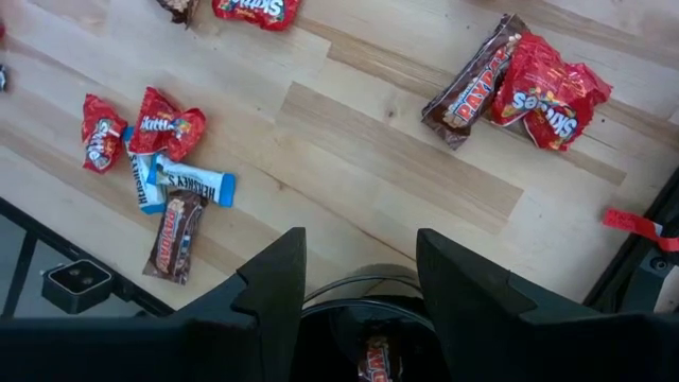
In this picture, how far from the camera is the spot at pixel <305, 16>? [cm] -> It's 30 centimetres away.
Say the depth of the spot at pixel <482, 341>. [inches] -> Estimated at 3 inches.
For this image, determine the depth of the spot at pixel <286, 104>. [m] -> Roughly 0.32 metres.
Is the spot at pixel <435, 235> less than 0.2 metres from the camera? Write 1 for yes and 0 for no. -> 1
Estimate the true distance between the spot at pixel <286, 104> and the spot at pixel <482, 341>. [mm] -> Close to 281 millimetres.
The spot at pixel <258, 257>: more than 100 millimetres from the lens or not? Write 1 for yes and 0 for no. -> 0
